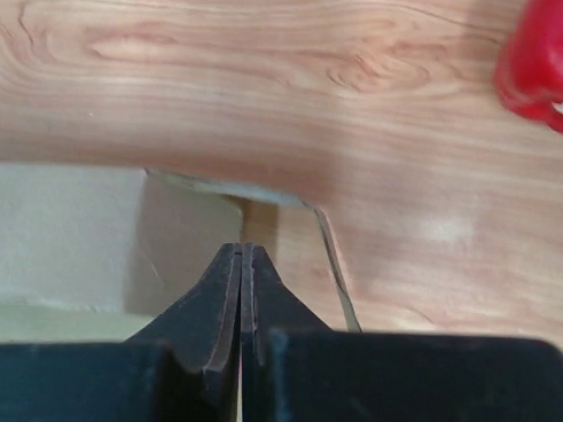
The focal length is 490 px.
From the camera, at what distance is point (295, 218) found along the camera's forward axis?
0.248 metres

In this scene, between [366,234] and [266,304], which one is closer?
[266,304]

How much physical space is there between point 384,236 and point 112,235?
0.137 metres

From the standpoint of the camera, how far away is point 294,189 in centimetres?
24.7

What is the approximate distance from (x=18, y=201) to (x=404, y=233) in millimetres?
170

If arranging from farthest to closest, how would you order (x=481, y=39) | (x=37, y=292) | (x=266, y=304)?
(x=481, y=39) → (x=37, y=292) → (x=266, y=304)

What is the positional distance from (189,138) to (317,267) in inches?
3.63

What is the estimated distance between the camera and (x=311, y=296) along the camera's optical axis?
25.3 cm

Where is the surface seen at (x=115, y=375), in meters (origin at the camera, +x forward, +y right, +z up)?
(0.032, -0.011, -0.011)

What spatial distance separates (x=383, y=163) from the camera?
0.240 m

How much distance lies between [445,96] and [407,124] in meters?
0.021

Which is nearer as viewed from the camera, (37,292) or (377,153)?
(37,292)

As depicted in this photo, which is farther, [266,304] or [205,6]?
[205,6]

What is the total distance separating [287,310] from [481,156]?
0.171 m

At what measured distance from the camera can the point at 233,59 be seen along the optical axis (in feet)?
0.792

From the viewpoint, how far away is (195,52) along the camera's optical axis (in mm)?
243

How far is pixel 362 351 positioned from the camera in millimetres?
35

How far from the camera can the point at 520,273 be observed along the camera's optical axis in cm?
23.9

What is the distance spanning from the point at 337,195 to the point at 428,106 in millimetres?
59

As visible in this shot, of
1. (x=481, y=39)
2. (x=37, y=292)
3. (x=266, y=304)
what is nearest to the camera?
(x=266, y=304)

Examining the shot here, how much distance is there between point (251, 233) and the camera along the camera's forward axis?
0.252 metres

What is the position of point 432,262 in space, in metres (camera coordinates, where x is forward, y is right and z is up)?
(0.243, 0.072, -0.024)

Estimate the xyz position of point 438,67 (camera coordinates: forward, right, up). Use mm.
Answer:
(231, 72, 66)
